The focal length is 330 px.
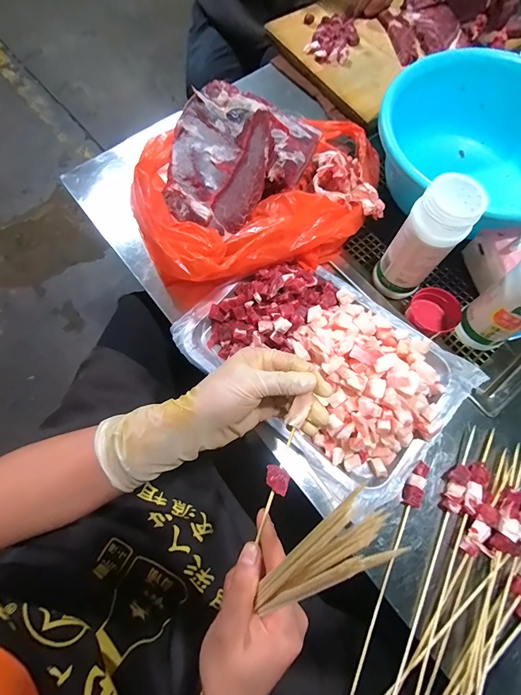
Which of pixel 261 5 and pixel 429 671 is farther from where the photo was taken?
pixel 261 5

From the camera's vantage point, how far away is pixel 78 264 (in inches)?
43.16

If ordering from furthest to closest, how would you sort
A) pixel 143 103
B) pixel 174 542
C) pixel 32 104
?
pixel 143 103
pixel 32 104
pixel 174 542

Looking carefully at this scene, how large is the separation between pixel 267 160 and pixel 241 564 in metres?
0.427

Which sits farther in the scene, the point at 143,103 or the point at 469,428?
the point at 143,103

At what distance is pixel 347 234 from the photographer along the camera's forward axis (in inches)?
16.83

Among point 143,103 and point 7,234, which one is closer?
point 7,234

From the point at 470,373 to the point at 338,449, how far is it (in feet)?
0.604

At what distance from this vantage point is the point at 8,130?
4.058 feet

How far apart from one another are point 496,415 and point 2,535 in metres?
0.513

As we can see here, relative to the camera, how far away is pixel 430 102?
52.4cm

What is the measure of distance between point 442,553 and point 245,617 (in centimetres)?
23.3

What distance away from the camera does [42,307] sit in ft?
3.411

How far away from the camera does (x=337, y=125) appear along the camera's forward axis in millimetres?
523

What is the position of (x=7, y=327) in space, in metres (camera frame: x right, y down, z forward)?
(-0.812, -0.063, 1.043)

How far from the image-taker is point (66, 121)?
1.349 m

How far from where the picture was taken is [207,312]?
0.417 meters

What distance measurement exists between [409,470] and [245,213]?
1.193ft

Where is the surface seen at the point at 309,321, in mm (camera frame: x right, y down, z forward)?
(57, -30, 374)

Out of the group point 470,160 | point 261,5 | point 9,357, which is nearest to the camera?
point 470,160

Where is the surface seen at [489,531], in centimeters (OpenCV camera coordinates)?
(23.1, 18.6, 32.8)

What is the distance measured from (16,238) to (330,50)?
43.89 inches

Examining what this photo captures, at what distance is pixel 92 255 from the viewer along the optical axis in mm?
1100
